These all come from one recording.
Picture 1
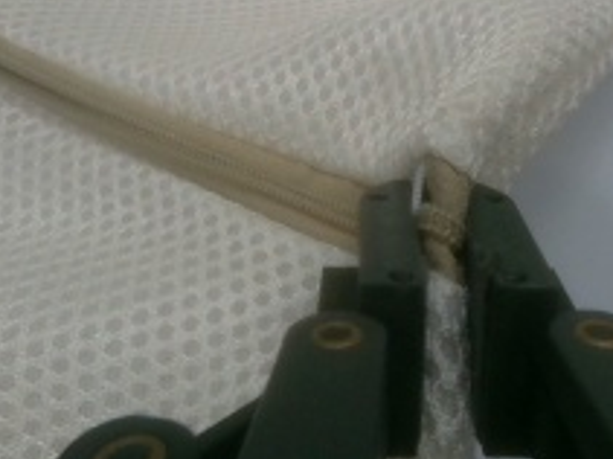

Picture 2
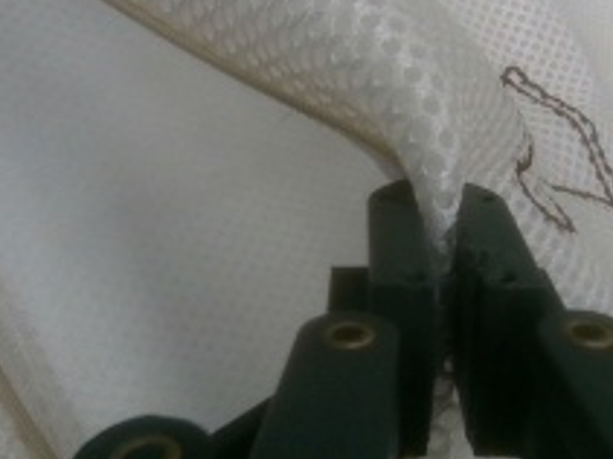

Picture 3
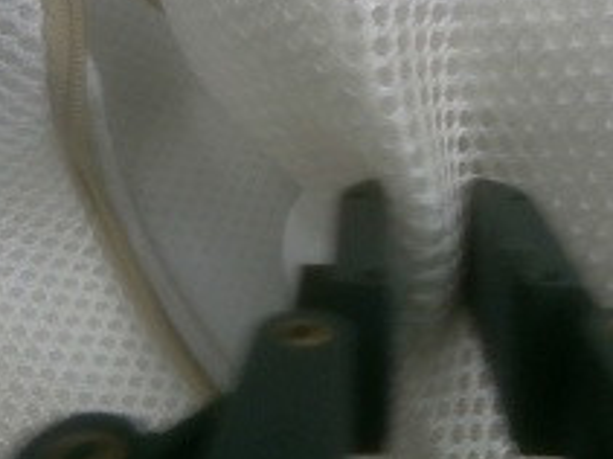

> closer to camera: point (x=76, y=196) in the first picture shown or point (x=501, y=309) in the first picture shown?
point (x=501, y=309) in the first picture shown
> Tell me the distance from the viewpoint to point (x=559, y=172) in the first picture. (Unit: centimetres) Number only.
16.3
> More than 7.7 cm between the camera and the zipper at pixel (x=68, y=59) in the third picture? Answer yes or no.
yes
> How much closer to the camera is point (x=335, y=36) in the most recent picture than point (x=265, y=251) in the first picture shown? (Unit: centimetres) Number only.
5.2
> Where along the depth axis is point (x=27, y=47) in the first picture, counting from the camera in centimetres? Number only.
17.3
